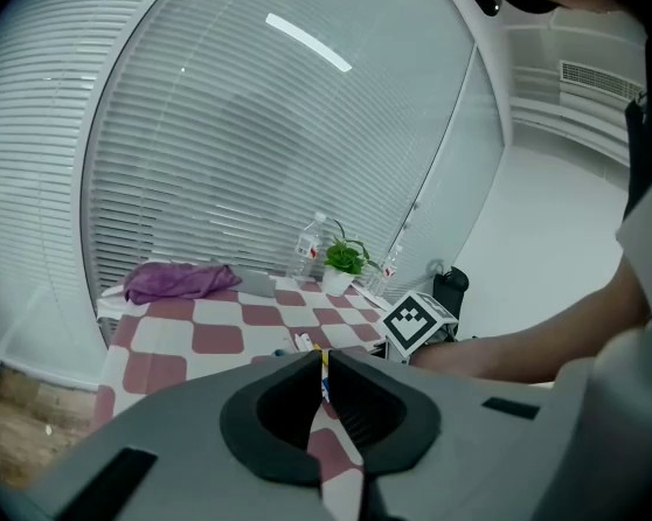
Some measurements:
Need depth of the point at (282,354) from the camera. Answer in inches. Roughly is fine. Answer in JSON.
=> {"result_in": 11}
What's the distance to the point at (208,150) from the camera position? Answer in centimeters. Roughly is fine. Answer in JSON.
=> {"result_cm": 33}
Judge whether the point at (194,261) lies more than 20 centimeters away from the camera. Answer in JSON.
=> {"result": true}
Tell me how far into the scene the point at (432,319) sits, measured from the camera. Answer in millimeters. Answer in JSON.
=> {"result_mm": 186}
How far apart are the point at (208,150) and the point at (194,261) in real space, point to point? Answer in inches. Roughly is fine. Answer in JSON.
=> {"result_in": 11}
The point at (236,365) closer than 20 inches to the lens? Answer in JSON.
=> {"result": true}
